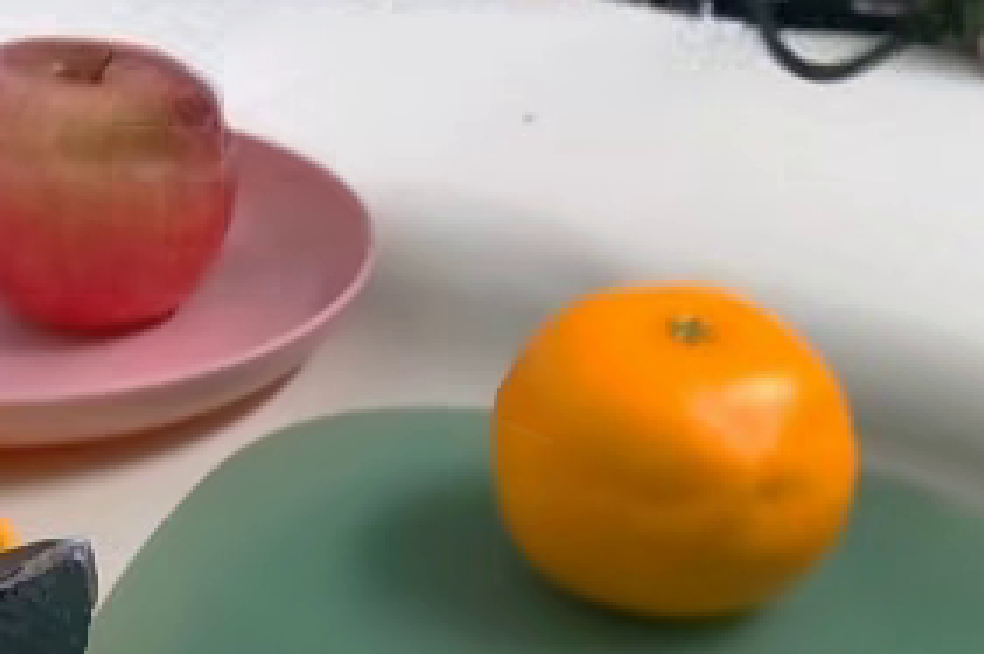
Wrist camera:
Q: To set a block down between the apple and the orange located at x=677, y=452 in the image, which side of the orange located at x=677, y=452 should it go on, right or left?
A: left
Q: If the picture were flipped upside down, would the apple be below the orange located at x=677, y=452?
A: yes
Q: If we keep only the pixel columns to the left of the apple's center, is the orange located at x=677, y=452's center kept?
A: no
